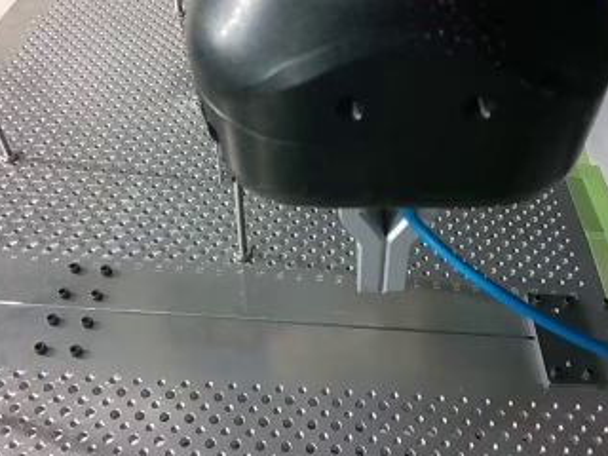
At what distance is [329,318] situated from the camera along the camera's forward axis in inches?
21.52

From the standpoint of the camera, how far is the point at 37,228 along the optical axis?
24.11 inches

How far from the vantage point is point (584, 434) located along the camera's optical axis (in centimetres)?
47.4

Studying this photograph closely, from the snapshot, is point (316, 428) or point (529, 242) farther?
point (529, 242)

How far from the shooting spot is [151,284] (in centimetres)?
56.7

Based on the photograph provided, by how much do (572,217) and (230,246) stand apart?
38.9 centimetres

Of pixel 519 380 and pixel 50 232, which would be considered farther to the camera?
pixel 50 232

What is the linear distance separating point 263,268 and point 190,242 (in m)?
0.083

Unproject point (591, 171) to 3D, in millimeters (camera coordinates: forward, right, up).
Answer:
(711, 361, 71)

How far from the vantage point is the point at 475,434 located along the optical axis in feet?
1.549

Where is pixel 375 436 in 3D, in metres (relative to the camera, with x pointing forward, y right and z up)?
(0.465, 0.058, -0.170)

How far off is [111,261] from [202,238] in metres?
0.091

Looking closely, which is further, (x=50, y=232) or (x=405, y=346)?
(x=50, y=232)

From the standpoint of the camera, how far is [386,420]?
1.559ft

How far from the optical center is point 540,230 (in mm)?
635

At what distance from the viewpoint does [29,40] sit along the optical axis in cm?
85.8

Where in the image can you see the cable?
(504,295)

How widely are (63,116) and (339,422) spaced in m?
0.517
